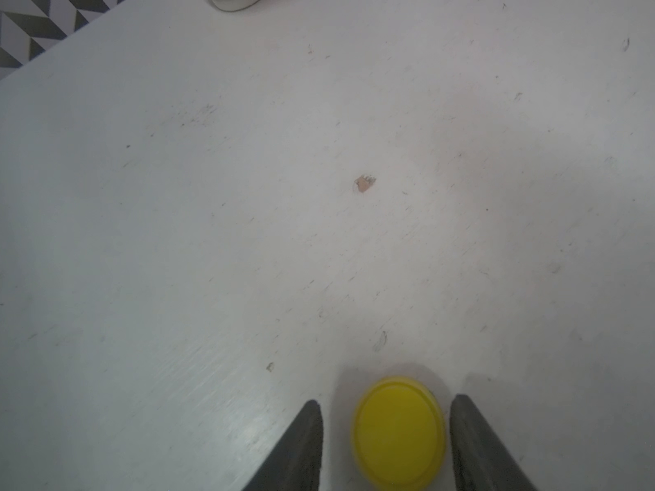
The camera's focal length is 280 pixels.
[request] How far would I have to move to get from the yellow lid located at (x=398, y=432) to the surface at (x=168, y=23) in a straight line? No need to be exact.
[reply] 34 cm.
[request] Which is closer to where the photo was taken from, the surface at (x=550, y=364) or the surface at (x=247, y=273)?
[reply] The surface at (x=550, y=364).
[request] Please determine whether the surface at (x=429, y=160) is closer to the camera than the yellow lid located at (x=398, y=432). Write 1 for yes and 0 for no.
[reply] 0
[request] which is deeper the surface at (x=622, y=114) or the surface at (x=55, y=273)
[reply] The surface at (x=55, y=273).
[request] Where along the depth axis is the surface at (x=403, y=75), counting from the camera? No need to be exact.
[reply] 17 cm.
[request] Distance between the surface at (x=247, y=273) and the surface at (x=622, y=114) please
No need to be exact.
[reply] 21 cm.
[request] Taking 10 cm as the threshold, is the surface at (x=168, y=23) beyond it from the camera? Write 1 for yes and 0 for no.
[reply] 1
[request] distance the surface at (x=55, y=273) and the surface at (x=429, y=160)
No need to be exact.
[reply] 21 cm.
